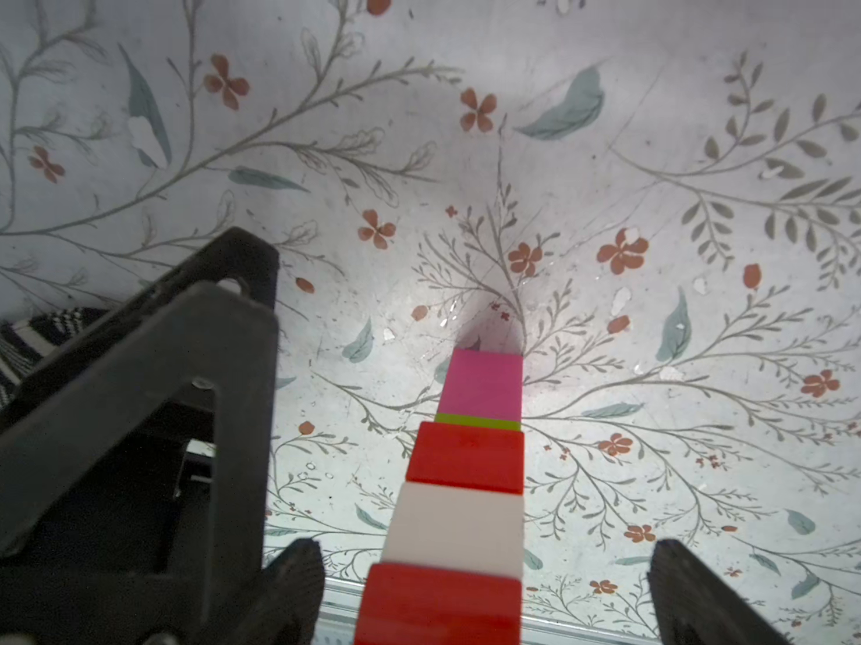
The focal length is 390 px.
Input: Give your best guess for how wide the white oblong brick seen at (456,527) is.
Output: 1.9 centimeters
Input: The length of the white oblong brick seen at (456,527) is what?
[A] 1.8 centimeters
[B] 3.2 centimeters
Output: B
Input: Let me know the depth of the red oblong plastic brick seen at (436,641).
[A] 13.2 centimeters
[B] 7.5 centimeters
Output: B
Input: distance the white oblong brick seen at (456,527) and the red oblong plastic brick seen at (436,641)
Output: 2.2 centimeters
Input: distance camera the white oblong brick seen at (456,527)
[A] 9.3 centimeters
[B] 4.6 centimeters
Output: A
